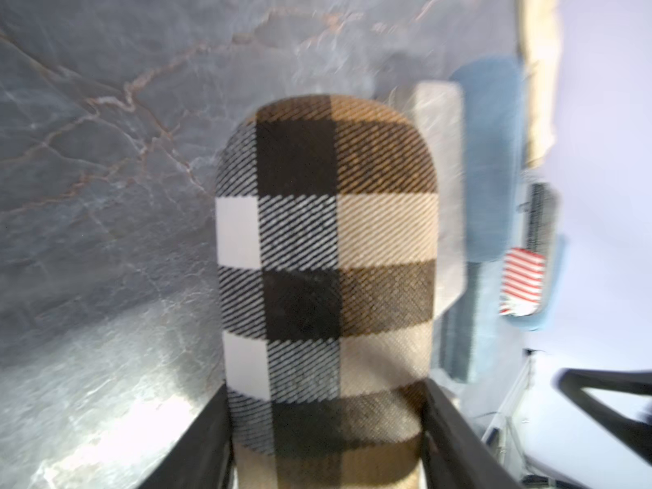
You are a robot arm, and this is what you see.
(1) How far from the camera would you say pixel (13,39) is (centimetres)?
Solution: From the viewpoint of this photo, pixel (13,39) is 8.3 cm away.
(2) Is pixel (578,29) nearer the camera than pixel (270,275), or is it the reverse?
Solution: Pixel (578,29) and pixel (270,275) differ in depth, and the closer of them is pixel (270,275).
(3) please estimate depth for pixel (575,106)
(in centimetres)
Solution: The camera sees pixel (575,106) at a depth of 46.9 cm.
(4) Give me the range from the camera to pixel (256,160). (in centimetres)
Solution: The camera is separated from pixel (256,160) by 6.5 cm.
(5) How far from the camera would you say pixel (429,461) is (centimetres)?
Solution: From where the picture was taken, pixel (429,461) is about 8.4 cm away.
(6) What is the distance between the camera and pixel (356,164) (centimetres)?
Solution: The z-distance from the camera to pixel (356,164) is 6.6 cm.
